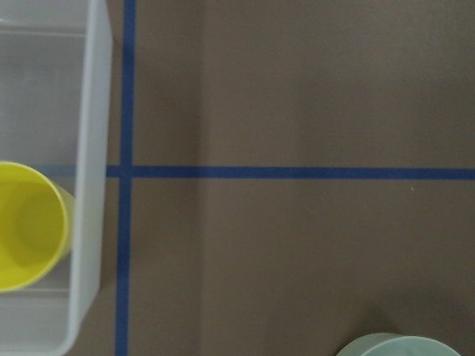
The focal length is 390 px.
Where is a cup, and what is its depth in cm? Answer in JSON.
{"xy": [7, 215], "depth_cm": 28.6}
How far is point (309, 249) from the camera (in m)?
0.321
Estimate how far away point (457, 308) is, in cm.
33.0
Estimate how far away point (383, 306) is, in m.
0.325
